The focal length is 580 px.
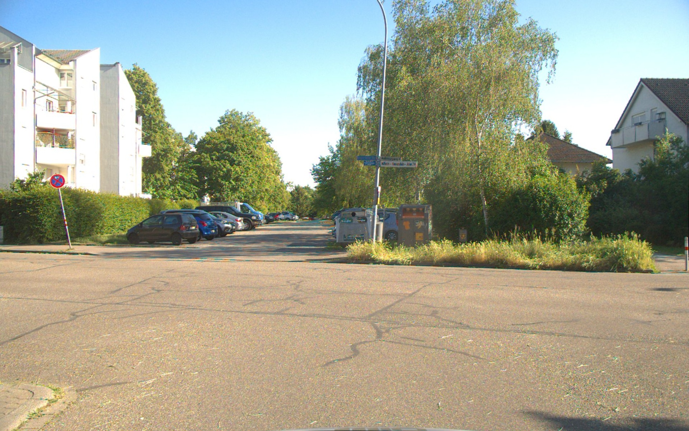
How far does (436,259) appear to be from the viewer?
1890 centimetres

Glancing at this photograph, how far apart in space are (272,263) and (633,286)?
11.1 metres

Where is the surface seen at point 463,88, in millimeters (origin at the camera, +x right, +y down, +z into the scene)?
(4541, -4714, 23302)

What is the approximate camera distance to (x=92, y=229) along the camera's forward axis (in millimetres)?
34048

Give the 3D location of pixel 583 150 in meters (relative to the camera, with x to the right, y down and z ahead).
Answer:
(23.42, -5.86, 58.22)

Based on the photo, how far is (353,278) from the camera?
13803 mm

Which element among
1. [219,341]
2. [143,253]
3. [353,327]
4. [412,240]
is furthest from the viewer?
[143,253]

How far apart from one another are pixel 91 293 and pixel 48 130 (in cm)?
4056

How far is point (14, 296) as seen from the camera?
11.5 m

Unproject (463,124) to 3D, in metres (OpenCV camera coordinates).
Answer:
(4.49, -3.32, 22.96)

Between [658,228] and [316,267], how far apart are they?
17.1m

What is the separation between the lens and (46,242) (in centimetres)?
2918

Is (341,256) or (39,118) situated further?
(39,118)

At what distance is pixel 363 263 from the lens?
64.6 ft

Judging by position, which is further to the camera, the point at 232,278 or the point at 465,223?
the point at 465,223

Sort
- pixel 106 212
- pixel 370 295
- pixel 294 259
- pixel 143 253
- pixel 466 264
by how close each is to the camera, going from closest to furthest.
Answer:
pixel 370 295, pixel 466 264, pixel 294 259, pixel 143 253, pixel 106 212

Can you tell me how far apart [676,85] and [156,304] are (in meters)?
42.3

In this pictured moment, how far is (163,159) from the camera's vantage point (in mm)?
78737

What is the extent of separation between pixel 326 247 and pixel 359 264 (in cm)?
613

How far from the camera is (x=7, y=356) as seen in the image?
20.7 feet

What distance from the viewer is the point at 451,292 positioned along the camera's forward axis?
1117 centimetres

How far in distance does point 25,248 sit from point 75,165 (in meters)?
21.8

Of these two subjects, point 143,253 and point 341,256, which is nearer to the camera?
point 341,256
